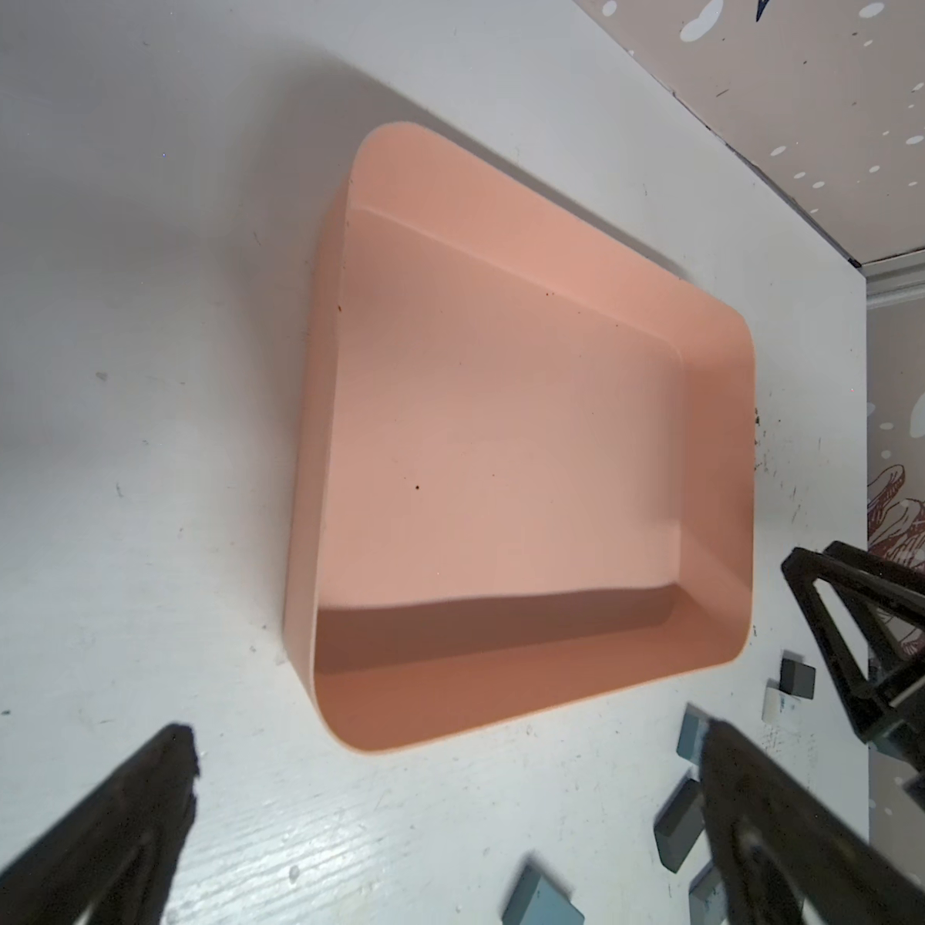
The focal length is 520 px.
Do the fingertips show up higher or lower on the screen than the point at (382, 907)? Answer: higher
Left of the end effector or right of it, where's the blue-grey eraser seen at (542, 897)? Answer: right
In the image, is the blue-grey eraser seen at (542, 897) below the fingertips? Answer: yes
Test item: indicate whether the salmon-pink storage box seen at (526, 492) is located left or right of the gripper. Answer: right
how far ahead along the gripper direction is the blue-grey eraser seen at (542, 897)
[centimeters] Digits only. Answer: 6.3
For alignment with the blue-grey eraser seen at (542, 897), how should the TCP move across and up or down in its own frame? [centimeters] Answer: right 4.5, then down 18.9
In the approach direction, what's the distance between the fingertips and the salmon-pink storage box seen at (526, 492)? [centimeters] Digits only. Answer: 15.1
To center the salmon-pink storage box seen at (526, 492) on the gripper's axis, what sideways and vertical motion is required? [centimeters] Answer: right 4.0, then down 4.0
